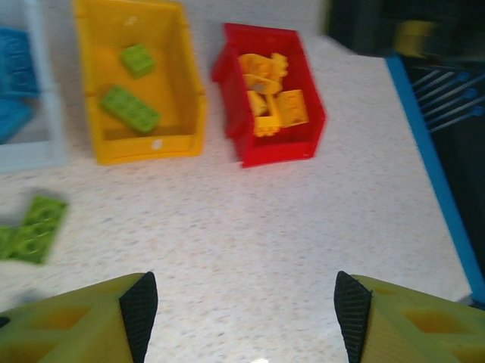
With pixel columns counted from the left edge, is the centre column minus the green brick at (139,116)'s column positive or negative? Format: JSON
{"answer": "positive"}
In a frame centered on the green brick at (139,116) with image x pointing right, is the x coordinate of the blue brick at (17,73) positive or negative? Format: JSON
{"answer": "negative"}
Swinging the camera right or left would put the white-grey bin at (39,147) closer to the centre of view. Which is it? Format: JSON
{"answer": "left"}
